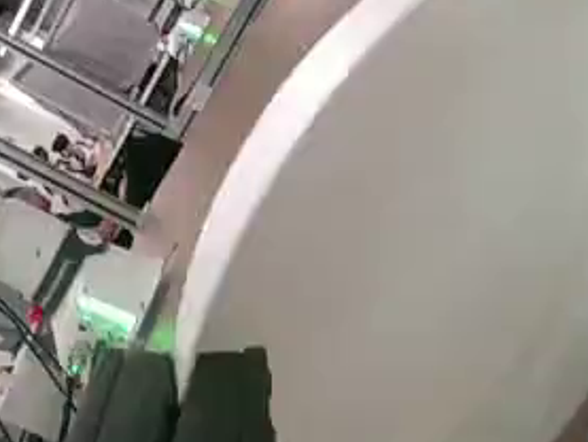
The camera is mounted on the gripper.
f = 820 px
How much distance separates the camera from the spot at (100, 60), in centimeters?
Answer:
628.0
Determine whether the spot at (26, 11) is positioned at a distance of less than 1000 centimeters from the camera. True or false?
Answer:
True.
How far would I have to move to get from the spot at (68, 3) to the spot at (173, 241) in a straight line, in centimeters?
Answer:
527.2
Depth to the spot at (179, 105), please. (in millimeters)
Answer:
2430
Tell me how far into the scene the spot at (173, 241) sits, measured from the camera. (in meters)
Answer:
1.245
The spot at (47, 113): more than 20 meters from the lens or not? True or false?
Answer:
False.
